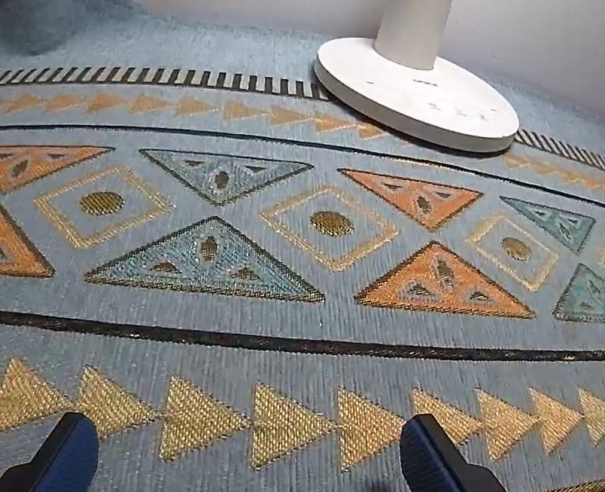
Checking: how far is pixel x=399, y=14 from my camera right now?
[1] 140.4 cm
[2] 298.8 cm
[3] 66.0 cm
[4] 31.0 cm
4
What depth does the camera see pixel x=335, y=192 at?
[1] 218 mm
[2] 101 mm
1
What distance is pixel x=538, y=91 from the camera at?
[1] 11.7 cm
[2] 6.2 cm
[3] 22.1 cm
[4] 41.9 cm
4
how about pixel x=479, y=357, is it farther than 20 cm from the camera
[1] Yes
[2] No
2
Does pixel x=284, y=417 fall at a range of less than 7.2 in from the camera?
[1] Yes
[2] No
1
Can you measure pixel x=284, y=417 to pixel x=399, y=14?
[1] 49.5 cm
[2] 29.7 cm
2
